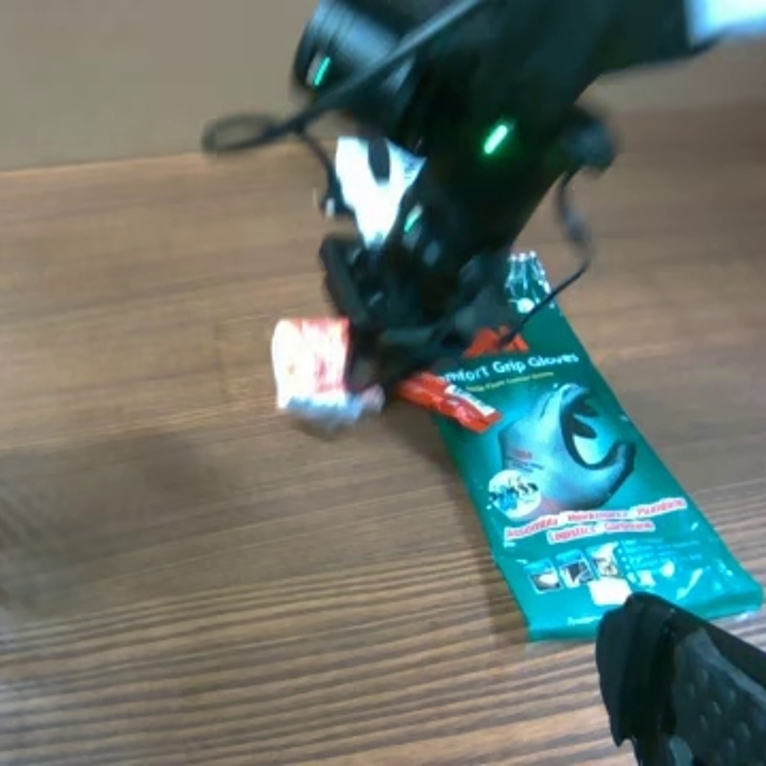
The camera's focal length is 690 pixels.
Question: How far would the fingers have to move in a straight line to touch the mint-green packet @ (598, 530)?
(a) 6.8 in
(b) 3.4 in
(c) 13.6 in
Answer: c

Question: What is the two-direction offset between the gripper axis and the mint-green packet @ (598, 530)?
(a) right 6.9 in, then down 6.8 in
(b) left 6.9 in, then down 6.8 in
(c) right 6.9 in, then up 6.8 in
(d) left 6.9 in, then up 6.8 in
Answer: a

